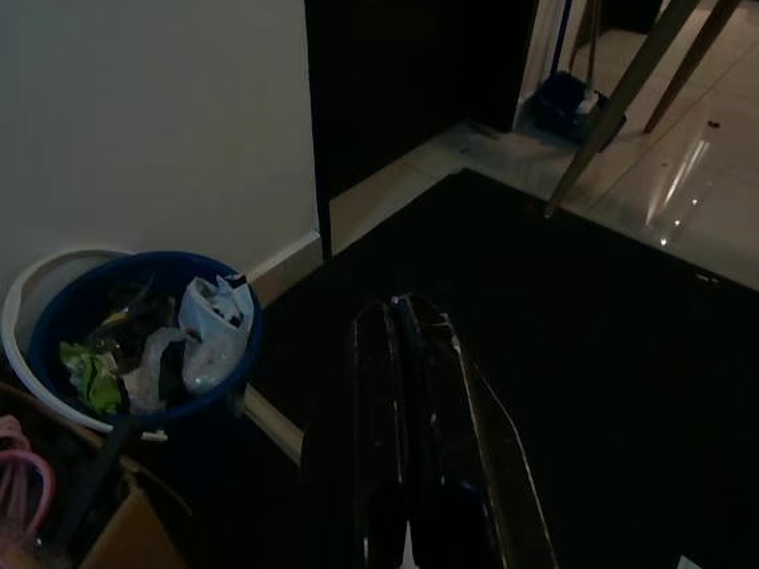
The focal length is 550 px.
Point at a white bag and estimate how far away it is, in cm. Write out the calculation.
Position in the image: (212, 316)
Opposite edges: (188, 335), (250, 335)
Apparent size = 250 - 188 = 62 px
Actual size ≈ 9.0 cm
Distance from the camera = focal length * actual size / apparent size = 550 * 9.0 / 62 = 79.8 cm
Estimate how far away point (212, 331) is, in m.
0.749
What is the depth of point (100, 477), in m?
0.558
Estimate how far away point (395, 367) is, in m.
0.081
